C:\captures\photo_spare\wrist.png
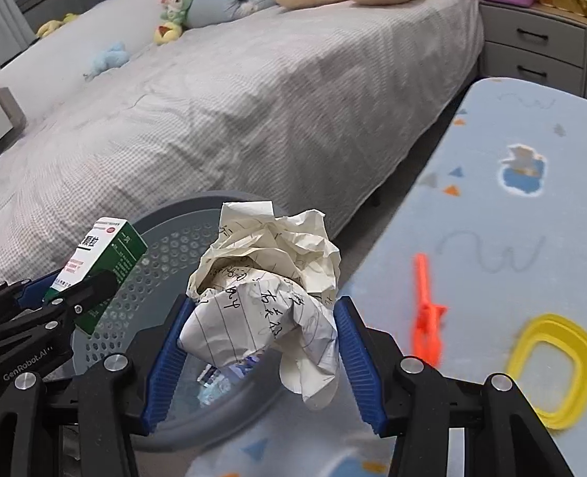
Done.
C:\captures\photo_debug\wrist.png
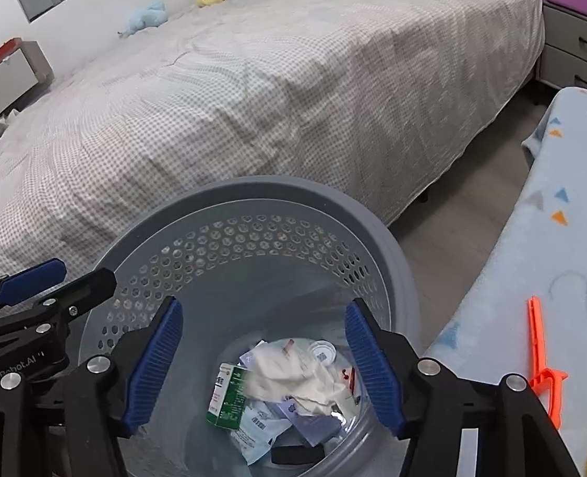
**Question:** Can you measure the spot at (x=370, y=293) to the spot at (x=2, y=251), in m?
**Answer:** about 0.399 m

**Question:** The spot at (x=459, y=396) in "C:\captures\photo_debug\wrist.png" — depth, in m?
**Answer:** about 0.068 m

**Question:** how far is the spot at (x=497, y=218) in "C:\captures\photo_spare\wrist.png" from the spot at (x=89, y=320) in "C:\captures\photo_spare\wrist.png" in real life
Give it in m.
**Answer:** about 0.323 m

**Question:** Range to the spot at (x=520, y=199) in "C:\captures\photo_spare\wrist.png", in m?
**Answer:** about 0.247 m

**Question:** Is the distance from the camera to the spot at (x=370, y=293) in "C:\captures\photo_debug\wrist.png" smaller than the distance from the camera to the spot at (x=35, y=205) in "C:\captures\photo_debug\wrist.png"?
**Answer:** yep

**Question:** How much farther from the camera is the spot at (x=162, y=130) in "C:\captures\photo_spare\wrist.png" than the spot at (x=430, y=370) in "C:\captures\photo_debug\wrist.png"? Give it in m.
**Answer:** 0.337 m

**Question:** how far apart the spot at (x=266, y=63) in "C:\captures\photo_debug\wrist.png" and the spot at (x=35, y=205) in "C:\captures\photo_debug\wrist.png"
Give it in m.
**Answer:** about 0.333 m

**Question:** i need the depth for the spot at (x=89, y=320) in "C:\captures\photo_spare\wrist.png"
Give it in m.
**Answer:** about 0.164 m

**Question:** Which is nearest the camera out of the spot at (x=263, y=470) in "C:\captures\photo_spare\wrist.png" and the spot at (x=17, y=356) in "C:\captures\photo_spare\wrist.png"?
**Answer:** the spot at (x=17, y=356) in "C:\captures\photo_spare\wrist.png"

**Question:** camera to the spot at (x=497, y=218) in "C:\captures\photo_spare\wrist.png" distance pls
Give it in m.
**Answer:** about 0.242 m

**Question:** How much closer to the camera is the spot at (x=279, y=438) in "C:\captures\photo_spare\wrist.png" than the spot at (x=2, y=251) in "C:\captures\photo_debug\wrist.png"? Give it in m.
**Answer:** 0.083 m

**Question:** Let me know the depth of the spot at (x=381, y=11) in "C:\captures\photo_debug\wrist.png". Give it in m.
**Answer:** about 0.429 m

